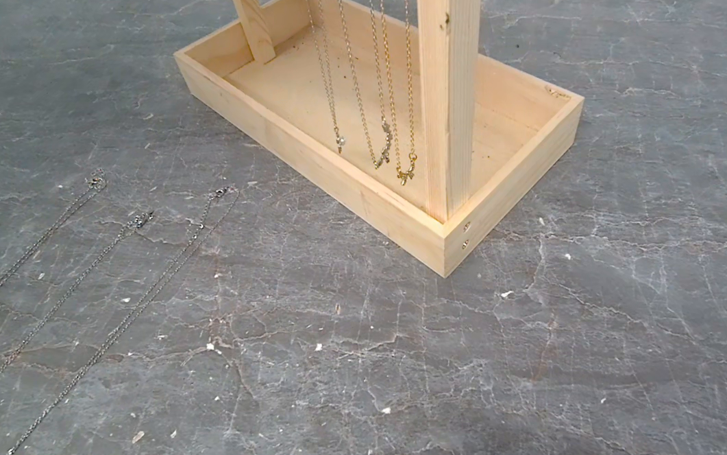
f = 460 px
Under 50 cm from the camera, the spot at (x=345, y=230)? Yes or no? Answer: yes
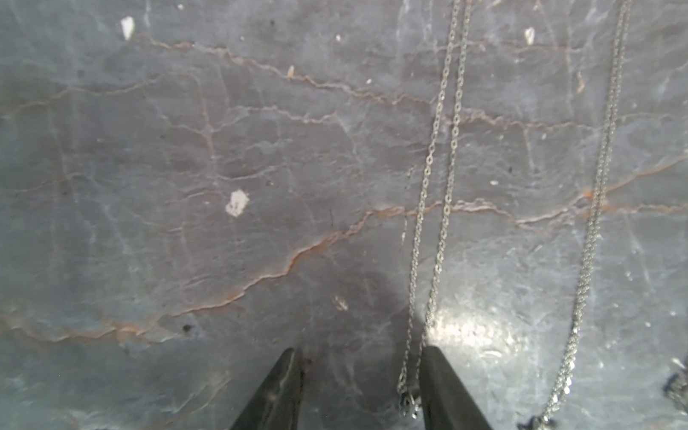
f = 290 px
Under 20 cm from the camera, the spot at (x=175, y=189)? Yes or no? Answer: yes
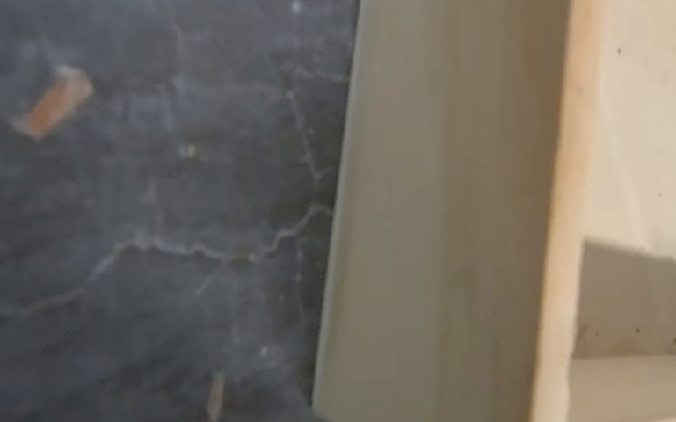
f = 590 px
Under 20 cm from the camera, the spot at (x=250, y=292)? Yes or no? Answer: yes
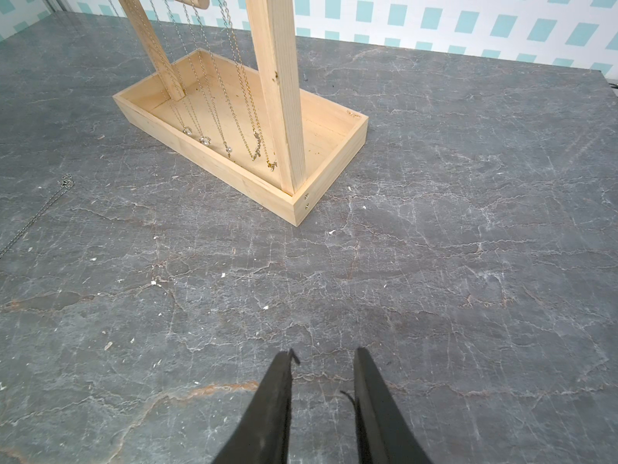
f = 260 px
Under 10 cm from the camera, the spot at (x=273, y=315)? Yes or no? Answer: no
